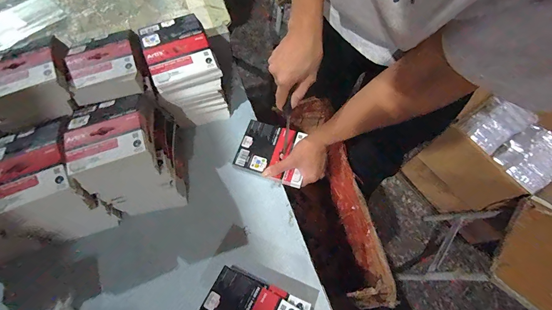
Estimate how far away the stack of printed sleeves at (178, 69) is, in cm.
52.3
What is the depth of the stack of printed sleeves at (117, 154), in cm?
45.8
